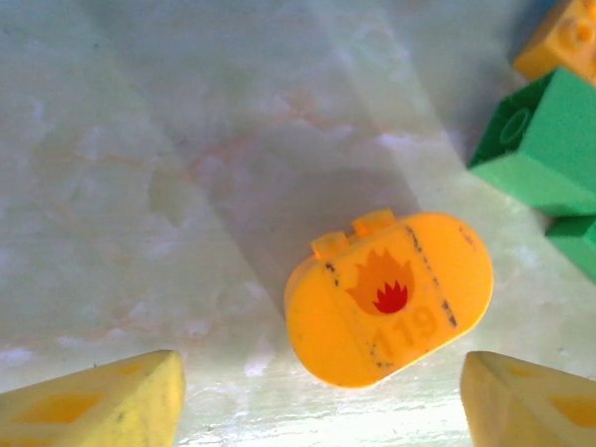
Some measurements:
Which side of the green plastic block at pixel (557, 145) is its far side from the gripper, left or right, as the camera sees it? Right.
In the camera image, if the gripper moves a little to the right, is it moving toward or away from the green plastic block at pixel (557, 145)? Toward.
